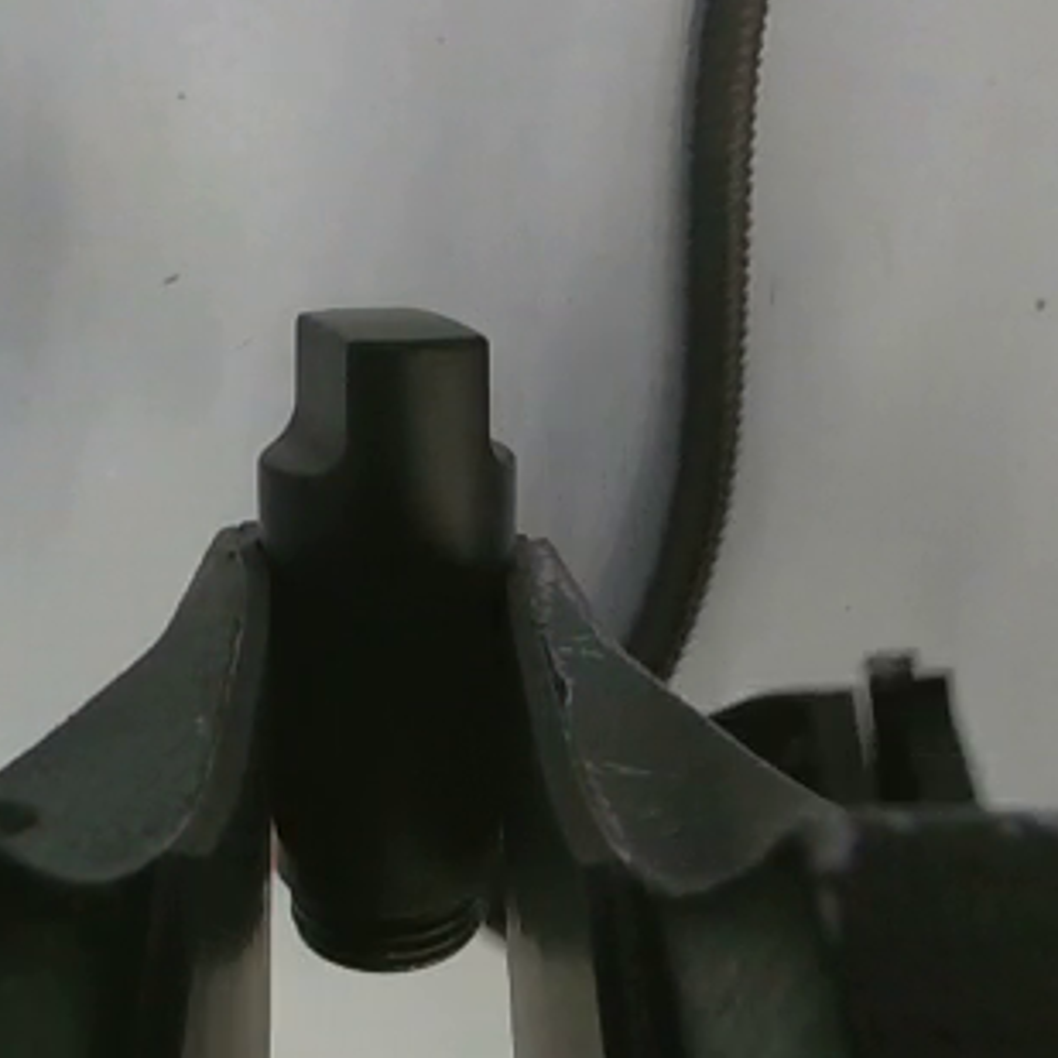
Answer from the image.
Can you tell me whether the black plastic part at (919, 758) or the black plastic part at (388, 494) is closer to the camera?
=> the black plastic part at (388, 494)
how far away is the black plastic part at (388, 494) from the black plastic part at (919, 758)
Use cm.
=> roughly 16.0cm
